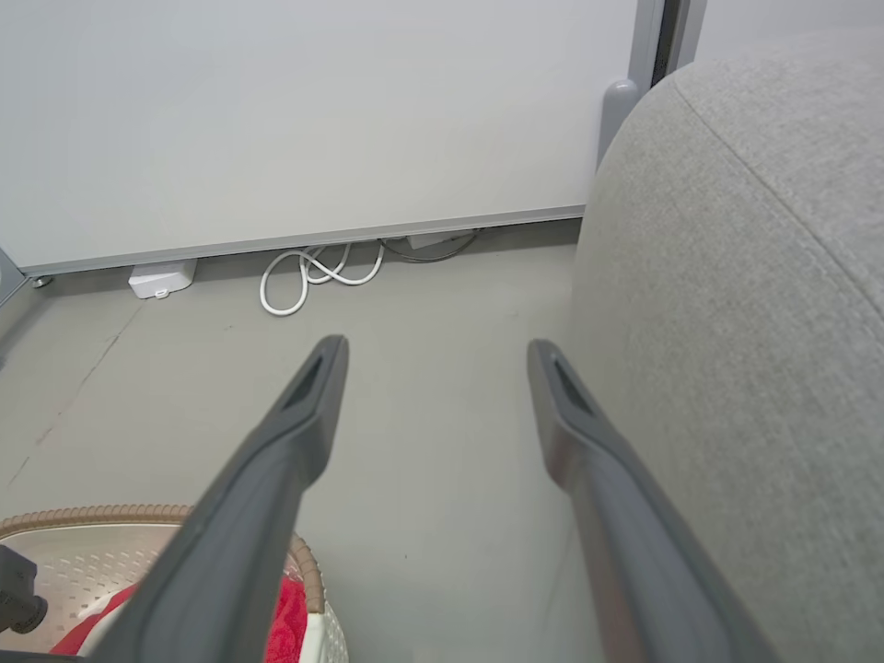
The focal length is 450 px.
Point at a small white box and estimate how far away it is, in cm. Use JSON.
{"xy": [163, 275], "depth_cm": 74.3}
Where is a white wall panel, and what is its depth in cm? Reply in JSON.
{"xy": [271, 121], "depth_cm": 56.3}
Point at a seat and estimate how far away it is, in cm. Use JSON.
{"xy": [823, 323], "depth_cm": 13.1}
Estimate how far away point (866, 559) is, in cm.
10.2
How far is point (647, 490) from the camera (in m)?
0.068
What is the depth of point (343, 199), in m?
0.639
